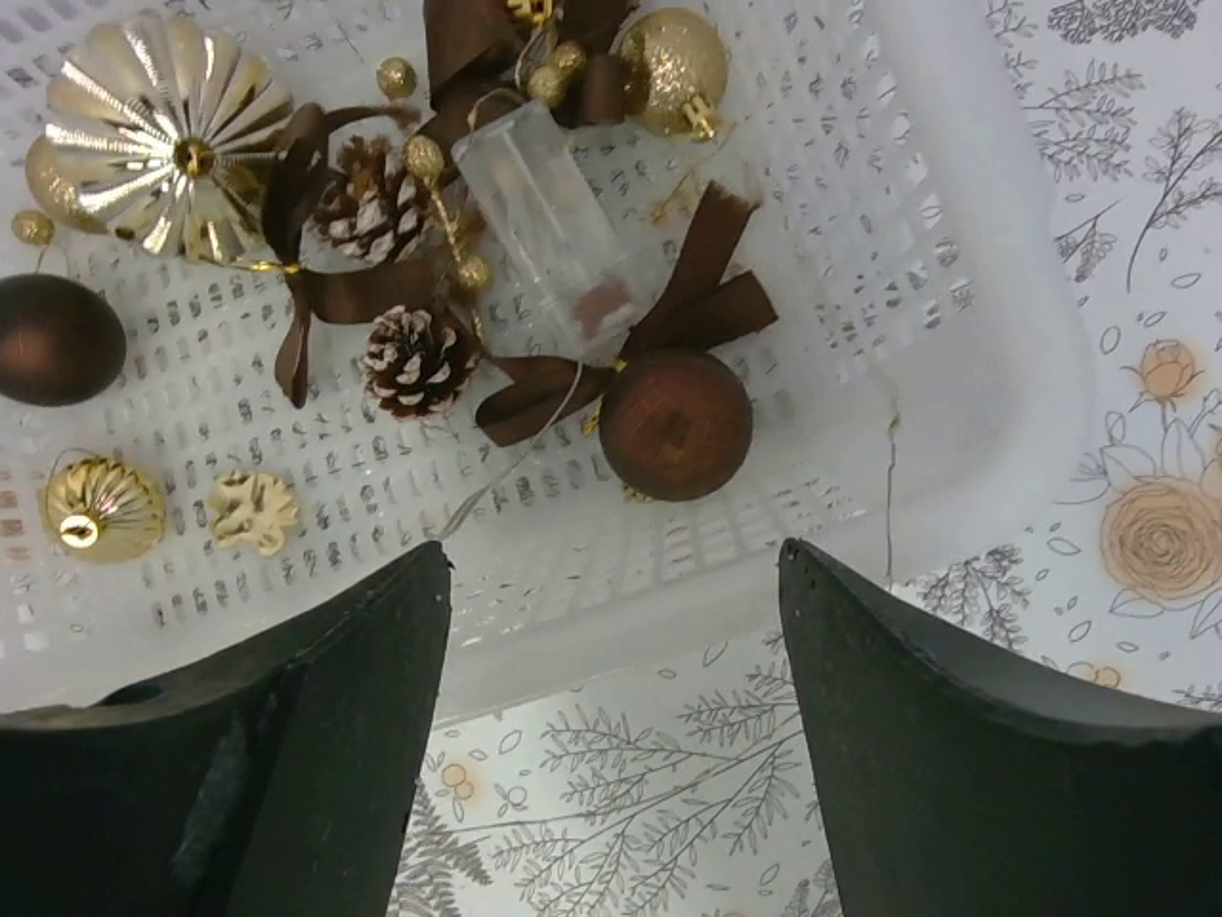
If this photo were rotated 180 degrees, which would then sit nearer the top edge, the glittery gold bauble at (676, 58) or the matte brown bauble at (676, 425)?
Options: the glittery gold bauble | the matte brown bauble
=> the matte brown bauble
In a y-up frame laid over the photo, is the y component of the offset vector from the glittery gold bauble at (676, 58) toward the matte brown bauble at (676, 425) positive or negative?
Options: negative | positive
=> negative
